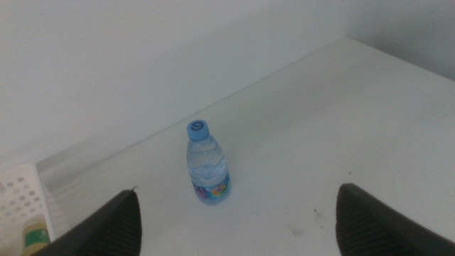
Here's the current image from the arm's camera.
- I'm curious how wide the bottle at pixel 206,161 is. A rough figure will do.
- approximately 6 centimeters
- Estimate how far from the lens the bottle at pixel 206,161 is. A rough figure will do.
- approximately 49 centimeters
